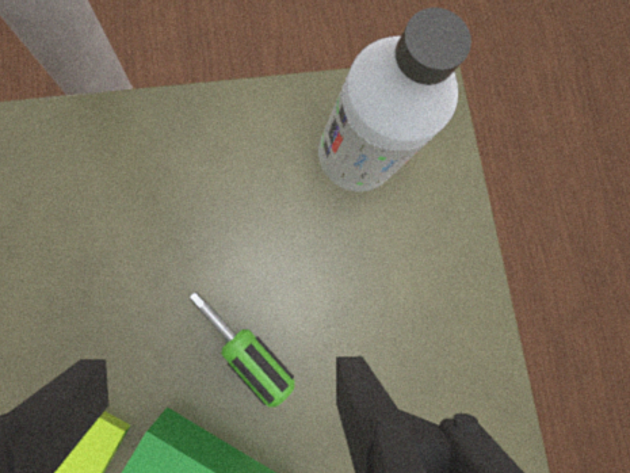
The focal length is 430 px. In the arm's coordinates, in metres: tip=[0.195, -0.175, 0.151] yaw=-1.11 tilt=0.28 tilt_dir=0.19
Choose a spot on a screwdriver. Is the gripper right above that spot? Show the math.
Screwdriver: at (251, 359)
Going straight down, the gripper lands at: (234, 344)
Gap right in the picture: about 0.011 m
Gap up in the picture: about -0.010 m
Picture right, in the arm's axes = (cos(yaw), sin(yaw)) = (cos(-1.11), sin(-1.11)) = (0.445, -0.896)
Picture up, in the arm's axes = (-sin(yaw), cos(yaw)) = (0.896, 0.445)
Move = gap right * picture right + gap up * picture up = 0.011 * (0.445, -0.896) + (-0.010) * (0.896, 0.445) = (-0.004, -0.014) m
New position = tip + move = (0.195, -0.175) + (-0.004, -0.014) = (0.191, -0.189) m
Length of the move = sqrt((-0.004)^2 + (-0.014)^2) = 0.015 m
Lined up (within 0.02 m)? 0.015 < 0.02, so yes
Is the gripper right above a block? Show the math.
Block: at (91, 454)
Going straight down, the gripper lands at: (234, 344)
Gap right in the picture: about -0.089 m
Gap up in the picture: about -0.067 m
Picture right, in the arm's axes = (cos(yaw), sin(yaw)) = (cos(-1.11), sin(-1.11)) = (0.445, -0.896)
Picture up, in the arm's axes = (-sin(yaw), cos(yaw)) = (0.896, 0.445)
Move = gap right * picture right + gap up * picture up = -0.089 * (0.445, -0.896) + (-0.067) * (0.896, 0.445) = (-0.100, 0.050) m
New position = tip + move = (0.195, -0.175) + (-0.100, 0.050) = (0.095, -0.125) m
Length of the move = sqrt((-0.100)^2 + 0.050^2) = 0.112 m
Lined up (within 0.02 m)? 0.112 >= 0.02, so no
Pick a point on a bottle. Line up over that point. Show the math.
Bottle: at (394, 100)
Going straight down, the gripper lands at: (234, 344)
Gap right in the picture: about 0.081 m
Gap up in the picture: about 0.122 m
Picture right, in the arm's axes = (cos(yaw), sin(yaw)) = (cos(-1.11), sin(-1.11)) = (0.445, -0.896)
Picture up, in the arm's axes = (-sin(yaw), cos(yaw)) = (0.896, 0.445)
Move = gap right * picture right + gap up * picture up = 0.081 * (0.445, -0.896) + 0.122 * (0.896, 0.445) = (0.145, -0.018) m
New position = tip + move = (0.195, -0.175) + (0.145, -0.018) = (0.340, -0.193) m
Length of the move = sqrt(0.145^2 + (-0.018)^2) = 0.146 m
Lined up already (within 0.02 m)? 0.146 >= 0.02, so no
